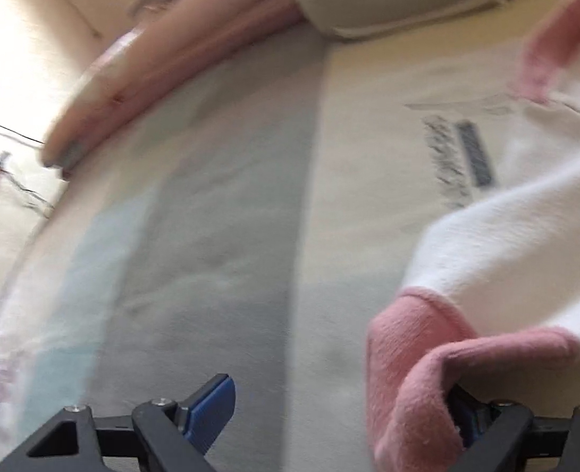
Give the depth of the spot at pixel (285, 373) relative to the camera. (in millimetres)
Looks like 203 millimetres.
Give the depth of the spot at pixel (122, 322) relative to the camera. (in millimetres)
Looks like 336 millimetres.
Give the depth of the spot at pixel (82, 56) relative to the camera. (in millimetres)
Looks like 1877 millimetres.
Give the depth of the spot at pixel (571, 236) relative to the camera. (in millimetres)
Looks like 140 millimetres.
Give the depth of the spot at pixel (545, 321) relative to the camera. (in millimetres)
Looks like 127 millimetres.
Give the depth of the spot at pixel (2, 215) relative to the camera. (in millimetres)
Looks like 1304 millimetres.
